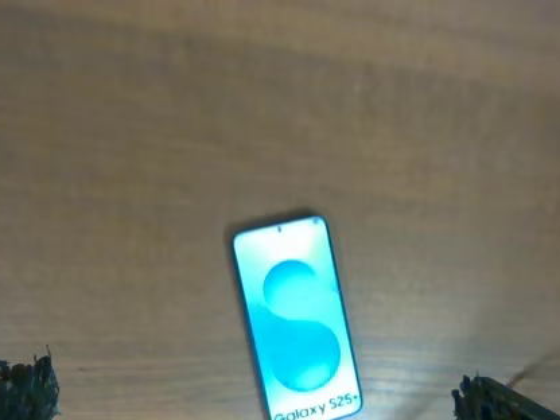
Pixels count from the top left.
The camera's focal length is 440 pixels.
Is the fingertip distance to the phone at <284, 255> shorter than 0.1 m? No
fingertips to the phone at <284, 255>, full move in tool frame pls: Right: 0.014 m; down: 0.080 m; forward: 0.220 m
